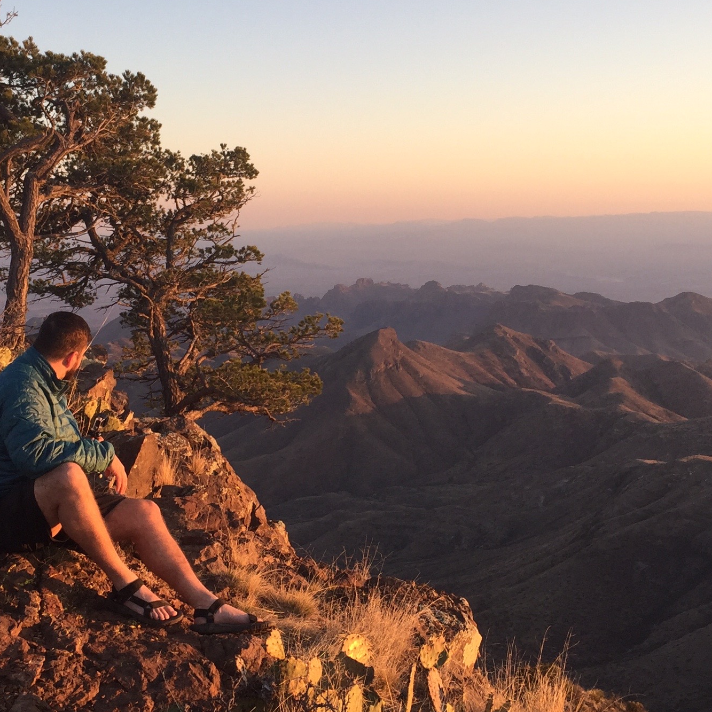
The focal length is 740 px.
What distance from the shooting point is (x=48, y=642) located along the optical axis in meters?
3.22

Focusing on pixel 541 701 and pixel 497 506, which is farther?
pixel 497 506

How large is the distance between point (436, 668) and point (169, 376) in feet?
38.6

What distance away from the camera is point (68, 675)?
3.03m

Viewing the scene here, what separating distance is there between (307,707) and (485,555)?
1624 inches

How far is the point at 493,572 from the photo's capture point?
3754 centimetres

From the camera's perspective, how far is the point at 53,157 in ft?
39.2

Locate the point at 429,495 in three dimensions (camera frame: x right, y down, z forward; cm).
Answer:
(538, 1051, 5571)

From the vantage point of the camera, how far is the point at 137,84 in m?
13.0

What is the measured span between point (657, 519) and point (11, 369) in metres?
40.4

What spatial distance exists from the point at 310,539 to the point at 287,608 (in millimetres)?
42332

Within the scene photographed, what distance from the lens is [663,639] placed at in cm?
3097

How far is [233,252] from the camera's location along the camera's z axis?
14851 mm

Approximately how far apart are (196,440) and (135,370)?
7010mm

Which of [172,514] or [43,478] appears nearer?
[43,478]

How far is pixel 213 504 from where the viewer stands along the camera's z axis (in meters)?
6.35

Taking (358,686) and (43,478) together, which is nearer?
(358,686)

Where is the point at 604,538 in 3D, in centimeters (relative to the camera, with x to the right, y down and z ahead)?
(1260, 934, 3857)

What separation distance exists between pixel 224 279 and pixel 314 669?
1231cm

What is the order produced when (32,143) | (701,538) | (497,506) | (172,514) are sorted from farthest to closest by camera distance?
1. (497,506)
2. (701,538)
3. (32,143)
4. (172,514)

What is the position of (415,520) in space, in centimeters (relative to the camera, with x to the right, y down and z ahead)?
(386, 1087, 4894)

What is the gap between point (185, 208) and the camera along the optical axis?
14330mm

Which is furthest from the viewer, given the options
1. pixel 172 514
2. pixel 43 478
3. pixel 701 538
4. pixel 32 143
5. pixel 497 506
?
pixel 497 506
